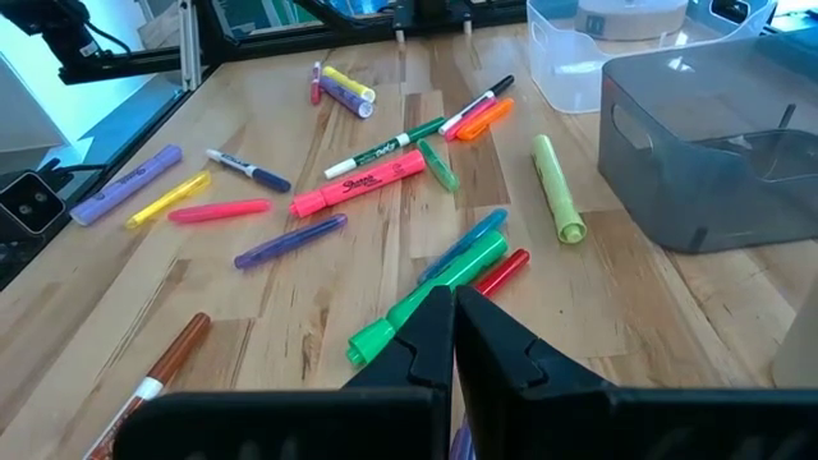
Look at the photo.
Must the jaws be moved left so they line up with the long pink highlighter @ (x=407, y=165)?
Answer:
yes
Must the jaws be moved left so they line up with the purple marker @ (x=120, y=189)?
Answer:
yes
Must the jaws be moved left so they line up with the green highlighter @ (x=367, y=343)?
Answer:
yes
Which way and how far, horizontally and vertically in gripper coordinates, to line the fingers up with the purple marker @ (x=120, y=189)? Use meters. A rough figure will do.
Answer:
left: 0.30, down: 0.05
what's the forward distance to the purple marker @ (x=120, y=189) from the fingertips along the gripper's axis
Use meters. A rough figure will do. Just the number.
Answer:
0.29
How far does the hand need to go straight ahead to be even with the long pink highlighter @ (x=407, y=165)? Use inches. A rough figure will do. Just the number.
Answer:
10
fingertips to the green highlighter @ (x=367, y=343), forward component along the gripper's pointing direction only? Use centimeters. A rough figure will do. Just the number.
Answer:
10
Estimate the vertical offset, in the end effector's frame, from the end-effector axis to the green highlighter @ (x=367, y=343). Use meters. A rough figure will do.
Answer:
down: 0.08
